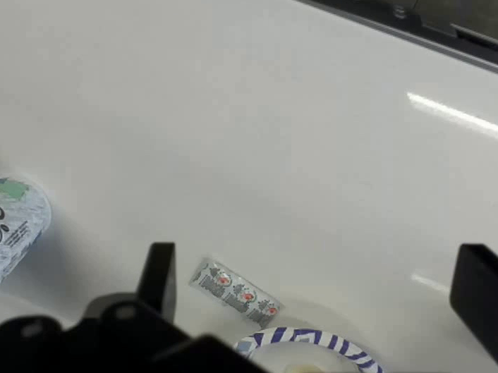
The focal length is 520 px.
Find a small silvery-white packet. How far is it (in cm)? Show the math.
Position in the image: (216, 280)
Opposite edges: (197, 269), (275, 315)
Size in pixels = √((275 - 197)² + (315 - 269)²) = 91 px
Physical size ≈ 7.8 cm
Distance = focal length × physical size / size in pixels = 520 × 7.8 / 91 = 44.6 cm
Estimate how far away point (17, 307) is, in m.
0.515
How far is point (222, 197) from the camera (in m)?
0.414
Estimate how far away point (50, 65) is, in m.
0.400
